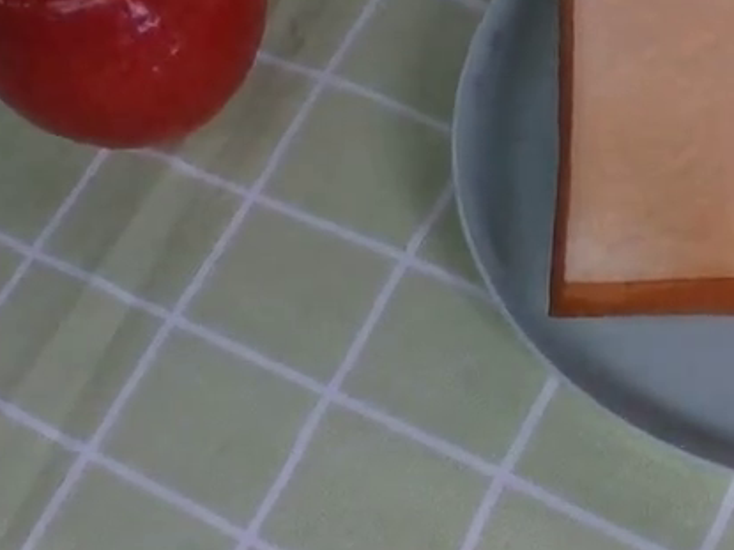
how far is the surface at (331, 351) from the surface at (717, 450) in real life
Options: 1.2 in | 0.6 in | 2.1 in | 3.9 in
3.9 in
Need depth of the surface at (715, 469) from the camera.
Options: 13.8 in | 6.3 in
13.8 in
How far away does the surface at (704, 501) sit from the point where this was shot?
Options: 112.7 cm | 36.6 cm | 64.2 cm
36.6 cm
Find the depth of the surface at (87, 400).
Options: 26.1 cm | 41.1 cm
41.1 cm
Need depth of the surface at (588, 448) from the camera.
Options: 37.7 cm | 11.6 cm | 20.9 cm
37.7 cm
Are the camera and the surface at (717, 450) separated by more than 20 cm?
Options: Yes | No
Yes
